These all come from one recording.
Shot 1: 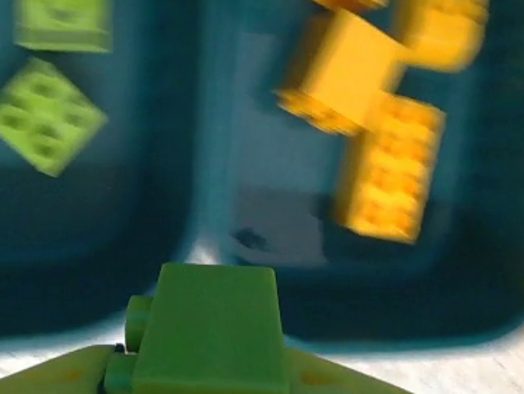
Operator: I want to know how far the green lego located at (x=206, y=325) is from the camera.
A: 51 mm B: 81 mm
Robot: B: 81 mm
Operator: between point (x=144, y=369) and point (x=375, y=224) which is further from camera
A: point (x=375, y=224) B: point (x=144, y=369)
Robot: A: point (x=375, y=224)
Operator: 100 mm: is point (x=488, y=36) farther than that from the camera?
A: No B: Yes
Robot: B: Yes
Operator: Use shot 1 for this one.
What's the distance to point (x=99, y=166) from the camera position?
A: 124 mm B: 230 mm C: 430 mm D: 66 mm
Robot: B: 230 mm
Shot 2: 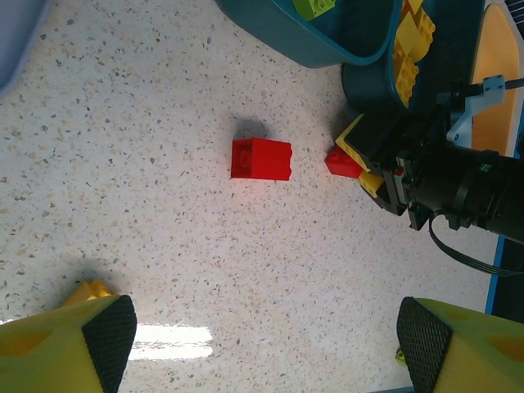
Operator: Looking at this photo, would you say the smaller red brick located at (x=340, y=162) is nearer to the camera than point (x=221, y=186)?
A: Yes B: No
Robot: B: No
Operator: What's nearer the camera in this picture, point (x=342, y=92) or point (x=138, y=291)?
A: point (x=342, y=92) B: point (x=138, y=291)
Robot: B: point (x=138, y=291)
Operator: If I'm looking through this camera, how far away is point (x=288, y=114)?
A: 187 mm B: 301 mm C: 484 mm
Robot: B: 301 mm
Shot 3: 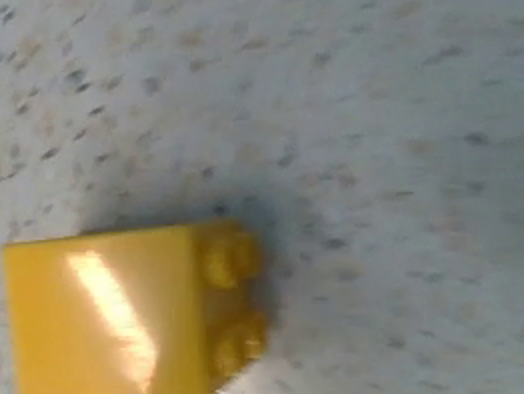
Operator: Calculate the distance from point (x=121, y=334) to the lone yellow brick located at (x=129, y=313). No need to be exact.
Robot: 4 mm.
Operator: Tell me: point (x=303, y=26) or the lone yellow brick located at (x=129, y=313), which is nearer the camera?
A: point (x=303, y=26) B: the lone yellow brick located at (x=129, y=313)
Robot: B: the lone yellow brick located at (x=129, y=313)
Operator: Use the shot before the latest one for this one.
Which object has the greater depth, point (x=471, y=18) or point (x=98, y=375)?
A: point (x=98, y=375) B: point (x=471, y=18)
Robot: B: point (x=471, y=18)
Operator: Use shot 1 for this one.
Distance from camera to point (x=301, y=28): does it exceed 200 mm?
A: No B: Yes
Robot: B: Yes
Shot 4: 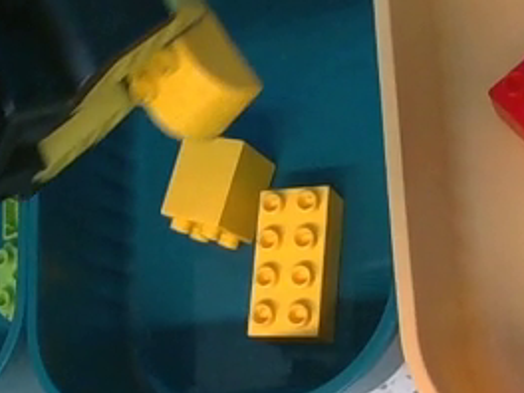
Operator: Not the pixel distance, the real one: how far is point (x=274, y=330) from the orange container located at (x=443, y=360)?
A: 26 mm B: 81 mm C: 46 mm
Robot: B: 81 mm
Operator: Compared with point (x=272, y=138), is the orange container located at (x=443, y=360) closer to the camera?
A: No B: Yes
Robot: B: Yes
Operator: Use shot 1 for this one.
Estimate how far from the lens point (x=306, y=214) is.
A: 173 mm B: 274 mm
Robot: B: 274 mm
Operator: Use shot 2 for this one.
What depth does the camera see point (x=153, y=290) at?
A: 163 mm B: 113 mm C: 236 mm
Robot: C: 236 mm
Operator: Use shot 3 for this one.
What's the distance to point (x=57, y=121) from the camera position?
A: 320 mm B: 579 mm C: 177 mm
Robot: C: 177 mm
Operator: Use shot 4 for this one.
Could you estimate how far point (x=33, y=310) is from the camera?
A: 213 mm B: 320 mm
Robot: B: 320 mm
